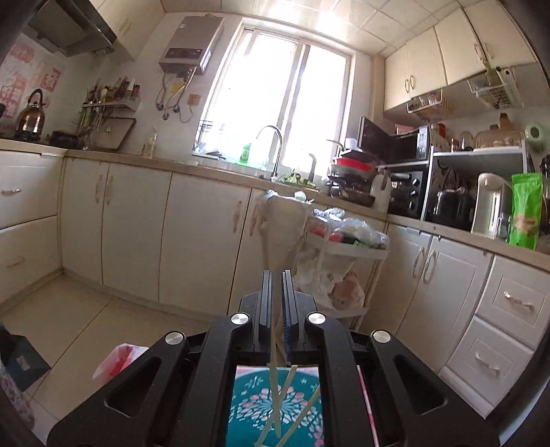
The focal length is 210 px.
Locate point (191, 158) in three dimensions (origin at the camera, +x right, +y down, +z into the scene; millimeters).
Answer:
(-567, -446, 1339)

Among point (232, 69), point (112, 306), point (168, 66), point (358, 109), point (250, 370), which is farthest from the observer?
point (358, 109)

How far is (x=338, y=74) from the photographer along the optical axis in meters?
1.522

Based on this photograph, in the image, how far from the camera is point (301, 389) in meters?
0.155

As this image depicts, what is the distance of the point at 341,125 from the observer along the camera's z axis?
5.177 ft

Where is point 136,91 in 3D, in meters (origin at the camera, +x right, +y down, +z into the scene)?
(-1.041, -1.007, 1.128)

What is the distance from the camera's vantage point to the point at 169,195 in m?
0.866

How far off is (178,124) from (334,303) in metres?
1.475

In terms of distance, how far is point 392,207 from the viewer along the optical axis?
1.217 m

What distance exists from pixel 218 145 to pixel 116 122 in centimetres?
83.8

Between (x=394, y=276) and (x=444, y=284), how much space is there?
0.309 m

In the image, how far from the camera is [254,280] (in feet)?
3.223

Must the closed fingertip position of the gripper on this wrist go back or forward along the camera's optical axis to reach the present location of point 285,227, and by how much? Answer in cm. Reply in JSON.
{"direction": "forward", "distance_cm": 69.9}

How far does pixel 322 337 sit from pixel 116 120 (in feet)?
5.778

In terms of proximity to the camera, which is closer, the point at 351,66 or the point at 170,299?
the point at 170,299

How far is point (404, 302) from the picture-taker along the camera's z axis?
79.5 cm

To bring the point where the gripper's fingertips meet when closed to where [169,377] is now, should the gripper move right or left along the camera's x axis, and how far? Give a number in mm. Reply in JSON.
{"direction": "left", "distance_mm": 32}

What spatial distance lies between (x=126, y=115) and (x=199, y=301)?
1.436m

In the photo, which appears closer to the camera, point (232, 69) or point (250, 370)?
point (250, 370)

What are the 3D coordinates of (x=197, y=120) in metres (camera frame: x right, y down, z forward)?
(-0.541, -0.735, 1.314)

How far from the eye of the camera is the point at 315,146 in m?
1.566

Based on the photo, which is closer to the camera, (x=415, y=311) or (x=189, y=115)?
(x=415, y=311)

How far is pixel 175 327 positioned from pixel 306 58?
2.208 m

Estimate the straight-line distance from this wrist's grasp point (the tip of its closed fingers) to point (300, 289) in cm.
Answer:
70.2

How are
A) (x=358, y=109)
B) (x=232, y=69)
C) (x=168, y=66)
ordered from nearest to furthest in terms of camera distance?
(x=168, y=66), (x=232, y=69), (x=358, y=109)

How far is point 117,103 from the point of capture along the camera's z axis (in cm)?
102.3

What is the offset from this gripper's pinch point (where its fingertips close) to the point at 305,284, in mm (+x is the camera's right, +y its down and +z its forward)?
(122, 195, 642)
